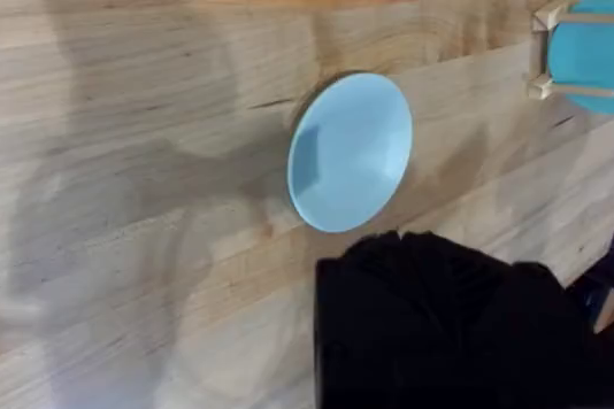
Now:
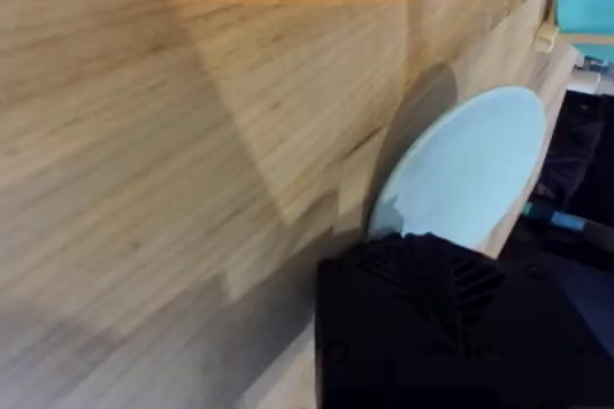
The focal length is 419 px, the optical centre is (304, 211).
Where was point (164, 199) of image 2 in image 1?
[106, 80]
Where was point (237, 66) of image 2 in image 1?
[157, 26]
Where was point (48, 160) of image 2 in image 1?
[49, 40]
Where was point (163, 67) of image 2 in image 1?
[111, 16]
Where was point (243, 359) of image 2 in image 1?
[158, 211]
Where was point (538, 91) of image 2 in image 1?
[561, 143]
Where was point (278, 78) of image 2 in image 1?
[188, 40]
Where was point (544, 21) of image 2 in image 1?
[541, 72]
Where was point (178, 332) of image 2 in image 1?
[109, 162]
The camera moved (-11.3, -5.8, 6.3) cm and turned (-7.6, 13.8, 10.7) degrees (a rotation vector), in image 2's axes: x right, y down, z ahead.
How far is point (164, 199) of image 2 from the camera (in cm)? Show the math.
In image 1: (106, 80)
Lens distortion: small
Corrected for the turn = (106, 80) rotated by (7.6, -13.8, -10.7) degrees = (-85, 46)
Shift in x = -85 - 164 = -249 px
Pixels from centre = -85 - 304 = -389 px
Depth = (focal length * move right - pixels from centre * move ahead) / shift = (419 * (-11.3) - (-389) * 6.3) / (-249) = (-4734.7 - (-2450.7)) / (-249) = -2284 / (-249) = 9.2 cm
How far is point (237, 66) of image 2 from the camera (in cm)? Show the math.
In image 1: (157, 26)
Lens distortion: small
Corrected for the turn = (157, 26) rotated by (7.6, -13.8, -10.7) degrees = (-33, -29)
Shift in x = -33 - 237 = -270 px
Pixels from centre = -33 - 304 = -337 px
Depth = (focal length * move right - pixels from centre * move ahead) / shift = (419 * (-11.3) - (-337) * 6.3) / (-270) = (-4734.7 - (-2123.1)) / (-270) = -2611.6 / (-270) = 9.7 cm
